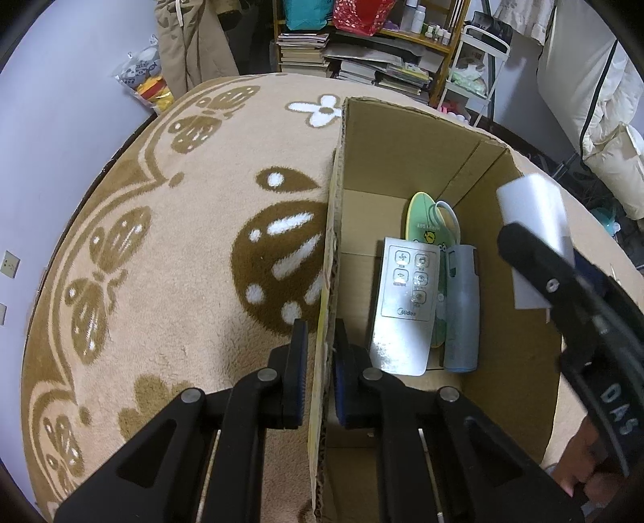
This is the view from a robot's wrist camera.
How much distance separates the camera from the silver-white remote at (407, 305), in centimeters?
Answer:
approx. 18.3 cm
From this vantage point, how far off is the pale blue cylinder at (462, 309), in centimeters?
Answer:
approx. 17.8 cm
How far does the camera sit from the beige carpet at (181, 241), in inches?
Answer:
approx. 8.6 in
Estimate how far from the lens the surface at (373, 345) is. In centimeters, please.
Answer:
approx. 17.8 cm
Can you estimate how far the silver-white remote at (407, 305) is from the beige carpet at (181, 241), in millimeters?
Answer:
approx. 213 mm
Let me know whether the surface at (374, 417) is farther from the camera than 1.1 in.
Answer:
yes
